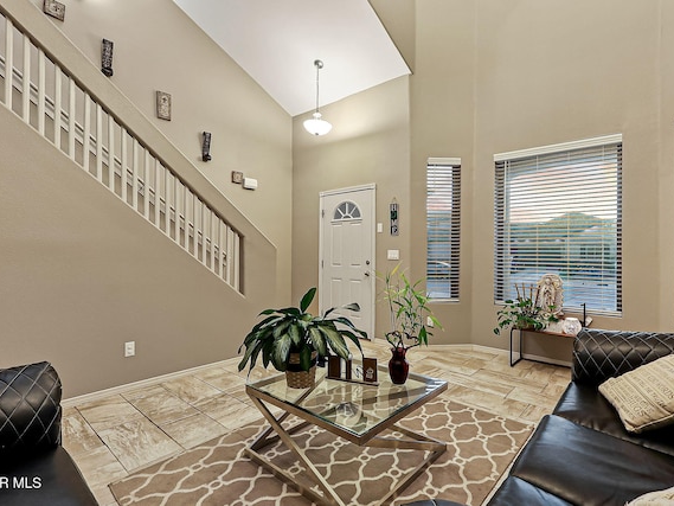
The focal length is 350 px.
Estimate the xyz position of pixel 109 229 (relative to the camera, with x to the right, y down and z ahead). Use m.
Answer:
(-1.84, -0.19, 2.87)

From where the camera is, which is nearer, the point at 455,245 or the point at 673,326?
the point at 673,326

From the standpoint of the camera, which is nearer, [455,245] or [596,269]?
[596,269]

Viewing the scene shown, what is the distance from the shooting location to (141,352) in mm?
3087

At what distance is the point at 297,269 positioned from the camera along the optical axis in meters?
5.75

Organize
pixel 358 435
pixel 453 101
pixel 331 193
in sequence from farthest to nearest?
pixel 331 193, pixel 453 101, pixel 358 435

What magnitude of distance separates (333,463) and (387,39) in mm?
4252

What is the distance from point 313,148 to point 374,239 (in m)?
1.83

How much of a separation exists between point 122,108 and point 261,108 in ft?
8.81

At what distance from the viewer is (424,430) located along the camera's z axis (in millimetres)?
2394

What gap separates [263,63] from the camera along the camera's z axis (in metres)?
4.95

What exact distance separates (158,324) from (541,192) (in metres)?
4.17

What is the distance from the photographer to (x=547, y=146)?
382 centimetres

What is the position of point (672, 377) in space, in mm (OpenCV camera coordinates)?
(1525, 566, 1607)

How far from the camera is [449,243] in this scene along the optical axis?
14.5 ft

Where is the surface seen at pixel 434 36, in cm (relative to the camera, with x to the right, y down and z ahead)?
(119, -265, 431)

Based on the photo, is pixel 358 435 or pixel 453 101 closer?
pixel 358 435

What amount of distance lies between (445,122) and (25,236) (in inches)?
169

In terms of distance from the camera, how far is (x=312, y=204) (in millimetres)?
5508

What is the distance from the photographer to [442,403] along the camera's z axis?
282 centimetres

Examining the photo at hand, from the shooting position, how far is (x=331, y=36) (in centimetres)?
425

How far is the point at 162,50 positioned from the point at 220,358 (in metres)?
3.76

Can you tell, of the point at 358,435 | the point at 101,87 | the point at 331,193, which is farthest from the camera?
the point at 331,193
